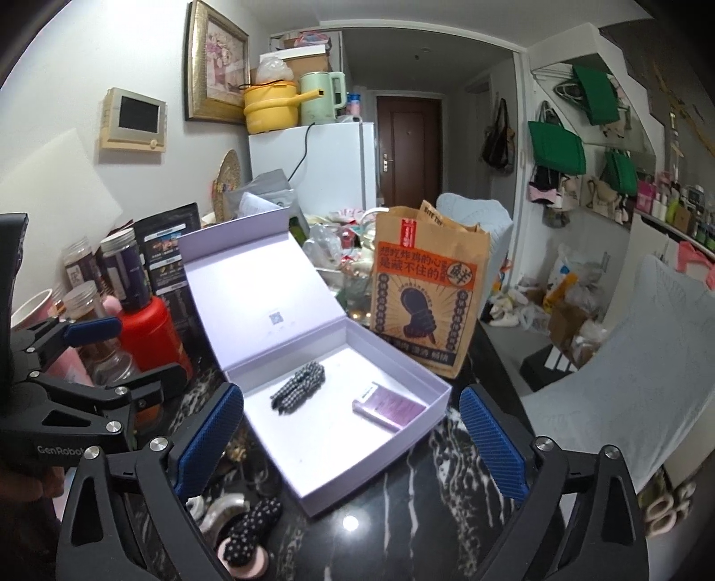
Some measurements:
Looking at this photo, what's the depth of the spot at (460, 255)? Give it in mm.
314 millimetres
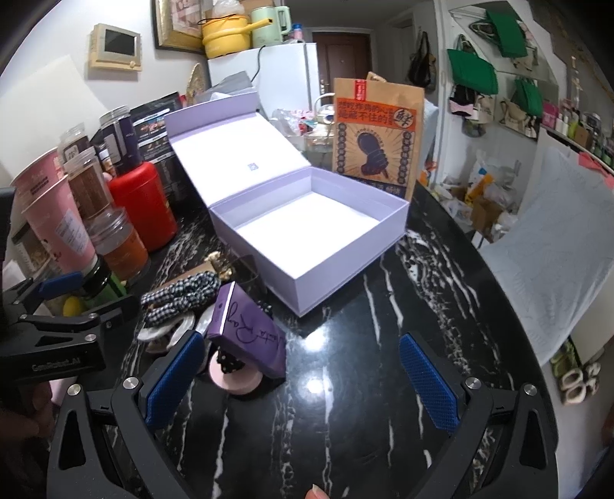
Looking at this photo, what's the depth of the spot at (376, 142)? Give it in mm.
356 millimetres
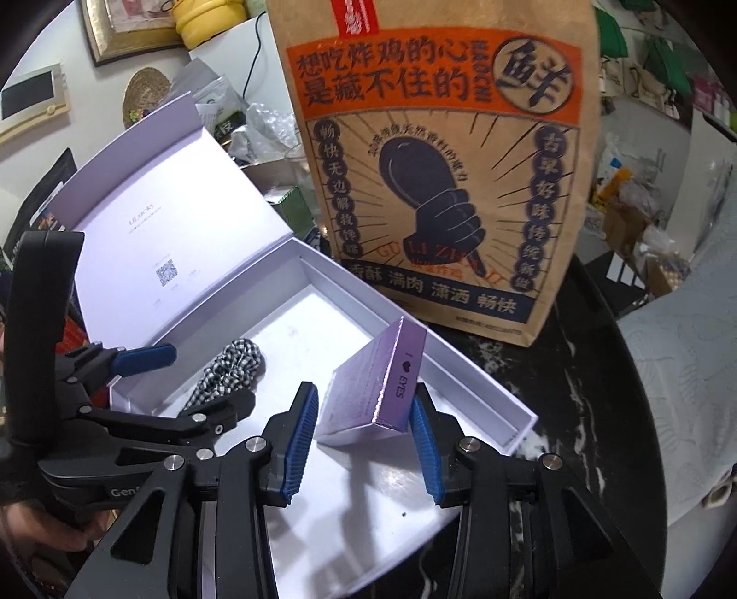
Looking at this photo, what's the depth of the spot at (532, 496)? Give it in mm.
61 millimetres
